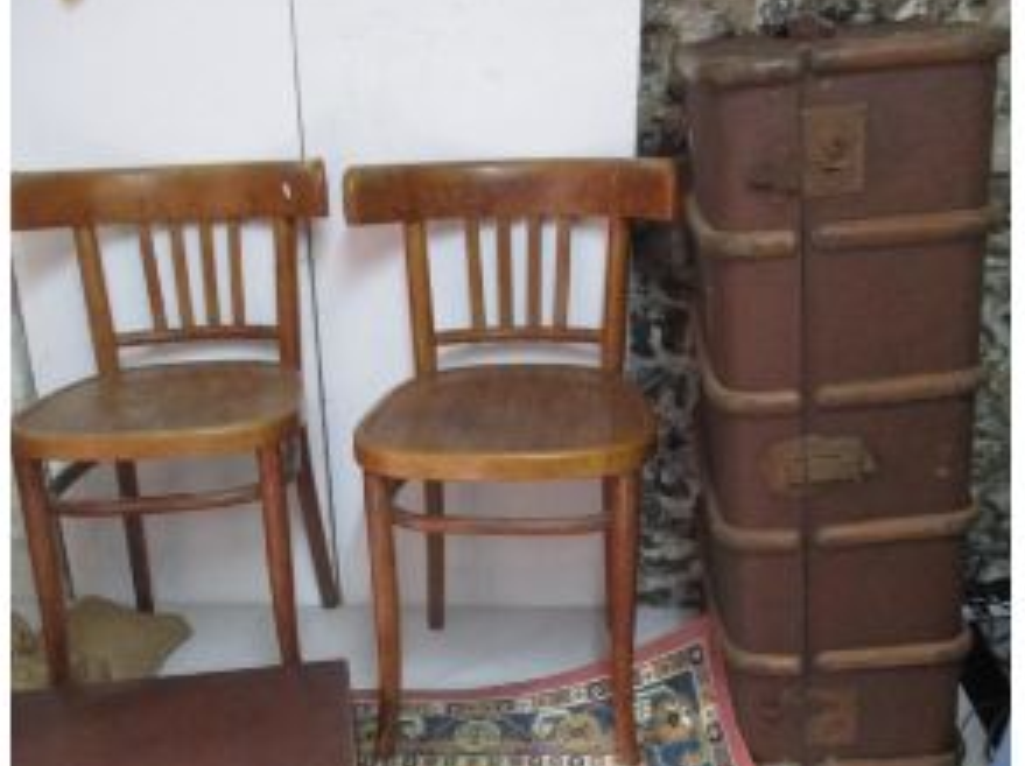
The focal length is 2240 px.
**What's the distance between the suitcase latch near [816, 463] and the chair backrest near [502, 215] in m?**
Approximately 0.63 m

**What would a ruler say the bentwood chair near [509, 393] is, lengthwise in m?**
Approximately 0.78 m

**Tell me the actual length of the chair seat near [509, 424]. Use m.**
Approximately 0.37 m

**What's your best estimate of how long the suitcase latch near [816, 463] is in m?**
Approximately 0.13 m

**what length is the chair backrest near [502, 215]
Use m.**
Approximately 0.44 m

